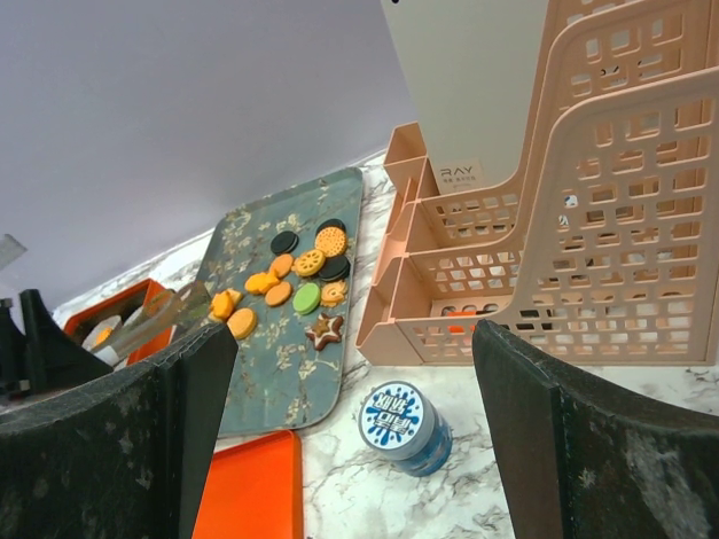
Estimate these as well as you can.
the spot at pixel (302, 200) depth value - 79 cm
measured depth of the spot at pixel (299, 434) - 50 cm
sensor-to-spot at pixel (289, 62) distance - 67 cm
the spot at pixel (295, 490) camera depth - 45 cm
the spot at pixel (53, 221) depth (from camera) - 85 cm
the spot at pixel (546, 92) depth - 29 cm
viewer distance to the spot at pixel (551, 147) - 23 cm
